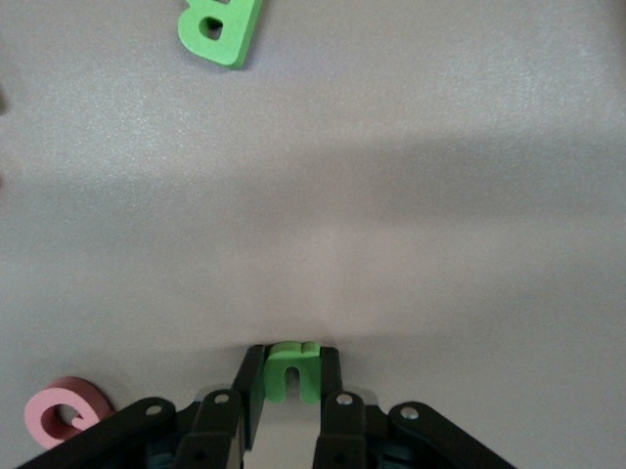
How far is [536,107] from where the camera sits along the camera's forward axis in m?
0.132

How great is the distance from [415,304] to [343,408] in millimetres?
55

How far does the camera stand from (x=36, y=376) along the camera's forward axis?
165 millimetres

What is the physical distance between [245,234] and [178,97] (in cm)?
5.5

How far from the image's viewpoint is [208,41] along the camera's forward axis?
0.409 ft

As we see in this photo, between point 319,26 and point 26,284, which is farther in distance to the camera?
point 26,284

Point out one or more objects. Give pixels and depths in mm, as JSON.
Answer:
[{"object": "pink letter", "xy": [65, 411], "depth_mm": 166}]

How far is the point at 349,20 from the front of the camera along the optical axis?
128 millimetres

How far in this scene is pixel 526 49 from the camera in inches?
5.04

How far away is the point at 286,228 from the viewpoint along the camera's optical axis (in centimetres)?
14.6

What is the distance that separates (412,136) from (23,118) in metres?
0.144

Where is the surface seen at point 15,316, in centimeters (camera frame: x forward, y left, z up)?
(15.9, 12.7, -3.3)

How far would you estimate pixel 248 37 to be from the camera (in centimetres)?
12.7

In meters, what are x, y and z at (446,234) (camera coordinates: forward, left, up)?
(0.144, -0.049, 0.002)

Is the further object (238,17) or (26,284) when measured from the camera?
(26,284)

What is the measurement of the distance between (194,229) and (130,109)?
0.049 m

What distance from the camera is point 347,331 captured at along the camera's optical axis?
154 mm
